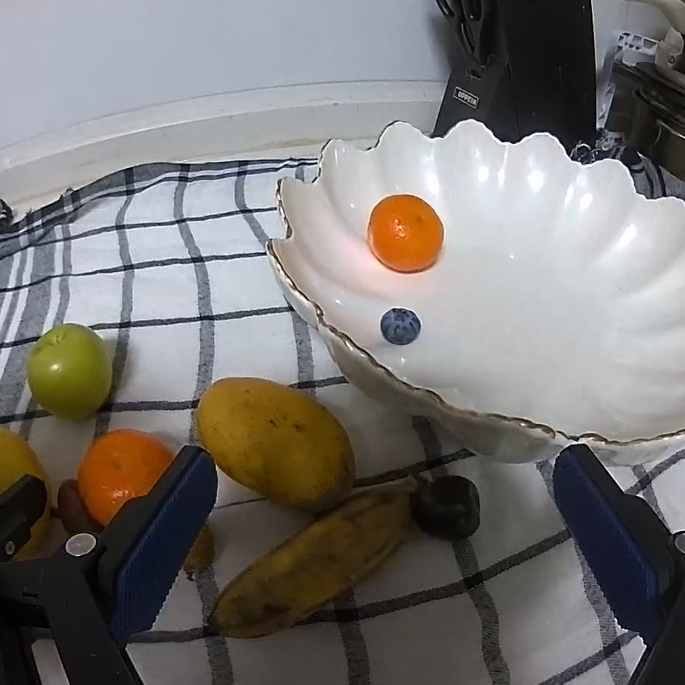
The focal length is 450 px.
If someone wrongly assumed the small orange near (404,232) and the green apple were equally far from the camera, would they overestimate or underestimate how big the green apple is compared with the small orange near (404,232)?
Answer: Overestimate.
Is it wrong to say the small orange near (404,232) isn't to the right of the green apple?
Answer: Yes.
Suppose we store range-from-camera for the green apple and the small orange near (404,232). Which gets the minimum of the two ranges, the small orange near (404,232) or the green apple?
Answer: The green apple.
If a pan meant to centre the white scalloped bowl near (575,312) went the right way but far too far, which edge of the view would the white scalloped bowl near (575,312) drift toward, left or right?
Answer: Left.
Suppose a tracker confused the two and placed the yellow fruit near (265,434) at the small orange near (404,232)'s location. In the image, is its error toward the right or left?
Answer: Right.
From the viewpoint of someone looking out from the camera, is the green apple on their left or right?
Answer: Left.
